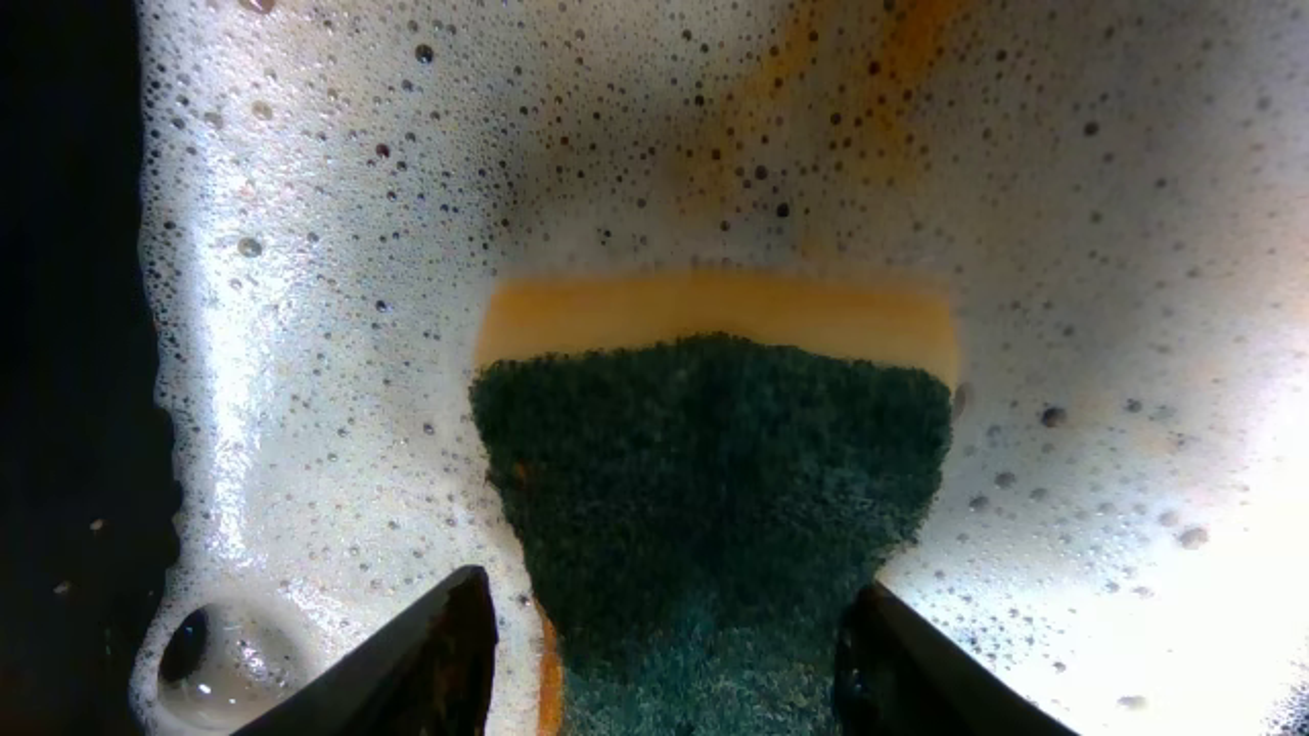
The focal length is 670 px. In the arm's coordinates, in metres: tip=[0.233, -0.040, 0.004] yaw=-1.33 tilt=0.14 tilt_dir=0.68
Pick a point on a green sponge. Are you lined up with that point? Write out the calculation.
Green sponge: pixel (780, 479)
Where the gripper would land: (653, 603)
Error right in the image ≈ 0.016 m
Error up in the image ≈ 0.025 m
Image right, in the arm's axes = (cos(yaw), sin(yaw)) = (cos(-1.33), sin(-1.33)) = (0.238, -0.971)
Image up, in the arm's axes = (-sin(yaw), cos(yaw)) = (0.971, 0.238)
Move = error right × image right + error up × image up = 0.016 × (0.238, -0.971) + 0.025 × (0.971, 0.238) = (0.028, -0.010) m
New position = tip + move = (0.233, -0.040) + (0.028, -0.010) = (0.261, -0.050) m
Length of the move = √(0.028² + (-0.010)²) = 0.030 m
Lined up (within 0.02 m)? 0.030 ≥ 0.02, so no
